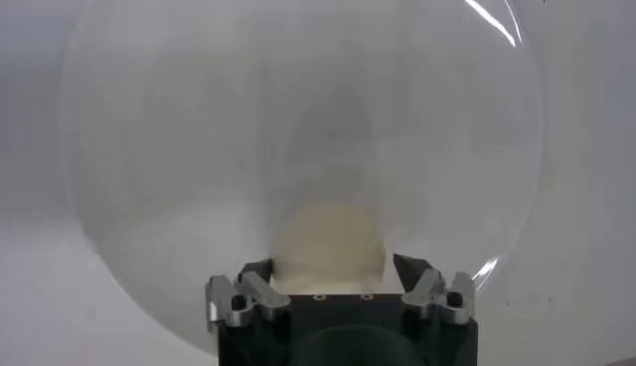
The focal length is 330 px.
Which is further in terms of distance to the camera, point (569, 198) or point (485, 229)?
point (569, 198)

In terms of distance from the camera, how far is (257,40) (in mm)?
214

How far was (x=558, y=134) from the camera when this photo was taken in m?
0.271

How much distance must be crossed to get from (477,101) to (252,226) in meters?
0.185

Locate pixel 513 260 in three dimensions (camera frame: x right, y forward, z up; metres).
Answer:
(0.164, 0.276, -0.060)

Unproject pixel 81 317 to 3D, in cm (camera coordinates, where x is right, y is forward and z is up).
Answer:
(-16.3, 22.1, -8.8)

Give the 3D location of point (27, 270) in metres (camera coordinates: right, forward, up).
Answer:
(-0.191, 0.212, -0.053)

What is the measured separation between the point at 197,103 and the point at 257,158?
0.052m

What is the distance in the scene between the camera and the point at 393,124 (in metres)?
0.239

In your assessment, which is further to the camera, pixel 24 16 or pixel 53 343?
pixel 53 343

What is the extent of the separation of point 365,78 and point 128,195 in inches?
6.87

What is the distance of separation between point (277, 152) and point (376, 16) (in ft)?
0.380

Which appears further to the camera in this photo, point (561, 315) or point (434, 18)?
point (561, 315)

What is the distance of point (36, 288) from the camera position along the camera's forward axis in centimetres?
21.4

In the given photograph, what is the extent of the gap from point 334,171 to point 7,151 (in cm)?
20.8

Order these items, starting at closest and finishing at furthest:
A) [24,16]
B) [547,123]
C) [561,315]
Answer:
[24,16] → [547,123] → [561,315]

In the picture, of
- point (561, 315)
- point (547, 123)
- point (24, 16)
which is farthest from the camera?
point (561, 315)

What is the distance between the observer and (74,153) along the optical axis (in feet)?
0.613

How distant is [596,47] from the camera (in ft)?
0.878

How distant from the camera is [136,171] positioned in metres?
0.204

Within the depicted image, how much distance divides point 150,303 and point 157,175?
0.281 feet

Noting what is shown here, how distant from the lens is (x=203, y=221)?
22.1 cm

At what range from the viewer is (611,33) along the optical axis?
0.880 ft
